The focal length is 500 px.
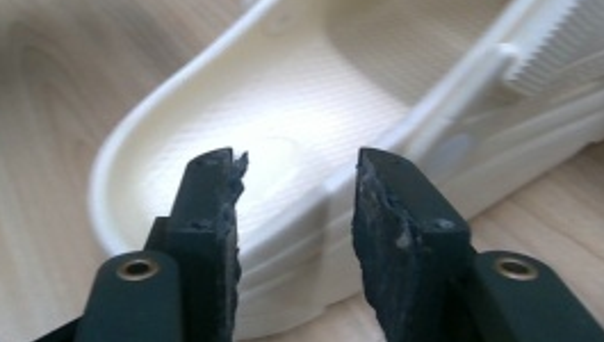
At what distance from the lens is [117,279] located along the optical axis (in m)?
0.07

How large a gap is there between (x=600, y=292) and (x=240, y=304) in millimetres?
114

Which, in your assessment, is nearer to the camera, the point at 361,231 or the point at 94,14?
the point at 361,231

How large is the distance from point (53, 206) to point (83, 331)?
0.562 ft

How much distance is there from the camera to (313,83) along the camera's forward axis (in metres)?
0.19

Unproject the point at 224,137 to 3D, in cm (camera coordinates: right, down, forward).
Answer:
(-2.9, -1.2, 18.0)

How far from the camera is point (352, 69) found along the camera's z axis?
0.20 meters

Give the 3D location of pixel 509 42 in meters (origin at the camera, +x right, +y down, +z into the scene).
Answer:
(0.052, -0.033, 0.130)

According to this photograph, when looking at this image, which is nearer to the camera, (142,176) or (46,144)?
(142,176)

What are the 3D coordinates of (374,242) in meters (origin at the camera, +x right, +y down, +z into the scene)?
(0.013, 0.013, 0.095)

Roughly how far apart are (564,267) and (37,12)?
30.0 centimetres

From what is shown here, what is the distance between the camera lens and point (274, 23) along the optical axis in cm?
18.6

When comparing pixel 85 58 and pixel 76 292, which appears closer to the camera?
pixel 76 292

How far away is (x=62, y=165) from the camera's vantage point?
0.22 meters

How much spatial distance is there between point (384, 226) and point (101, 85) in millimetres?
201

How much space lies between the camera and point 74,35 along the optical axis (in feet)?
0.88

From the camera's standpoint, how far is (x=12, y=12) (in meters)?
0.29

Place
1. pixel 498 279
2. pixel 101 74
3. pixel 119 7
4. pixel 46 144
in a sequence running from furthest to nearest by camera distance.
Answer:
pixel 119 7 → pixel 101 74 → pixel 46 144 → pixel 498 279

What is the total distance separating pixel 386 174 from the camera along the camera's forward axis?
9.4 cm

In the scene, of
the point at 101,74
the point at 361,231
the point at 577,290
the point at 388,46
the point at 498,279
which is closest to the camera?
the point at 498,279

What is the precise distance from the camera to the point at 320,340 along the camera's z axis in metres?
0.17

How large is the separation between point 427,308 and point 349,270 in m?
0.08

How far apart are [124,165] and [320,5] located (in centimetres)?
9.5
